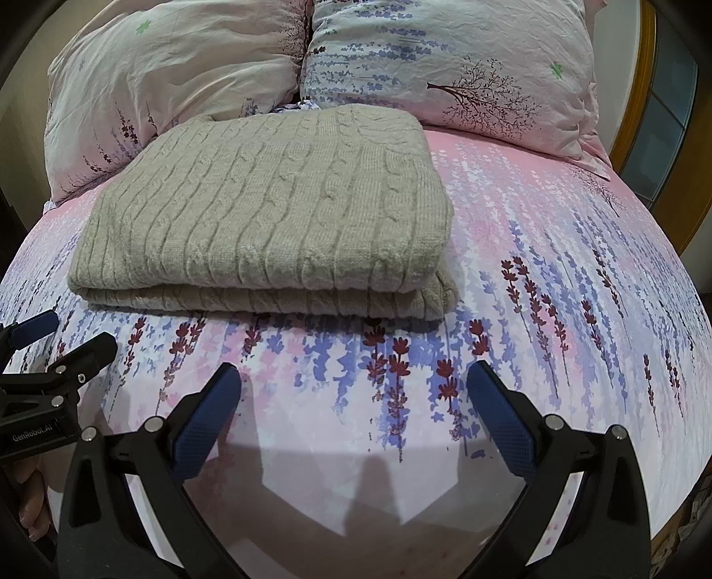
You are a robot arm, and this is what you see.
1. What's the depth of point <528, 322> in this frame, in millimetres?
128 millimetres
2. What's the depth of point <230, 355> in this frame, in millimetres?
116 millimetres
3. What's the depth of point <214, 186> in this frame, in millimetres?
124 millimetres
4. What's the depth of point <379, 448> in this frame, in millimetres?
93 millimetres
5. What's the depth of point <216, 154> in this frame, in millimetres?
138 millimetres
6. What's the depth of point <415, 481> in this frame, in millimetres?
84 millimetres
